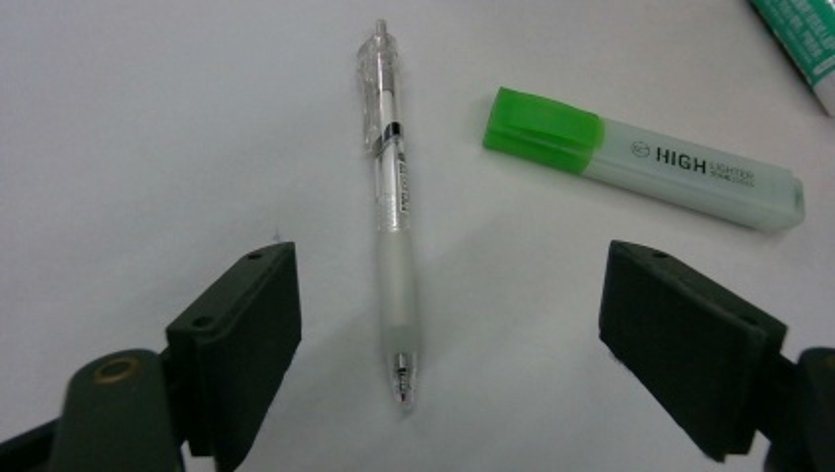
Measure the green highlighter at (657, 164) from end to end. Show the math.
True size ≈ 11.8 cm
Edges: (492, 116), (801, 207)
Apparent size = √((801 − 492)² + (207 − 116)²) = 322 px
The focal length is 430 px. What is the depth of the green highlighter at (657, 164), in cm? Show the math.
Depth = focal length × true size ÷ apparent size = 430 × 11.8 ÷ 322 = 15.8 cm
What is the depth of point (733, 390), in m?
0.067
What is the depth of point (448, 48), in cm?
18.3
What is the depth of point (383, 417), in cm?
12.7
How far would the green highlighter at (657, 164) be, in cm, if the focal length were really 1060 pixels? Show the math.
Depth = focal length × true size ÷ apparent size = 1060 × 11.8 ÷ 322 = 38.8 cm
